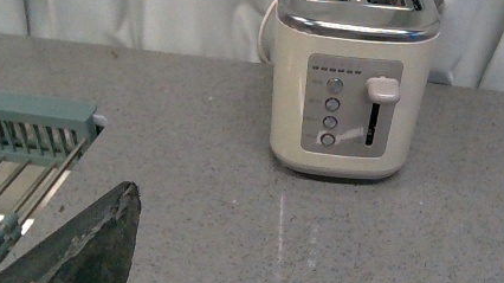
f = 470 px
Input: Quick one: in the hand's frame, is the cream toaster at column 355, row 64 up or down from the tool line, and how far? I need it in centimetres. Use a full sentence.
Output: For the arm to point straight at the cream toaster at column 355, row 64, its up/down shift in the gripper's frame is 10.2 cm down.
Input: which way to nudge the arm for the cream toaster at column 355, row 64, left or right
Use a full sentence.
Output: For alignment with the cream toaster at column 355, row 64, the direction of travel is right.
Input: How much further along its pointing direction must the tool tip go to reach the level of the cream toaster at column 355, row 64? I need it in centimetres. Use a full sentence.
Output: Ignoring sideways offset, the cream toaster at column 355, row 64 is ahead of the fingertips along the gripper's axis by 29.8 cm.
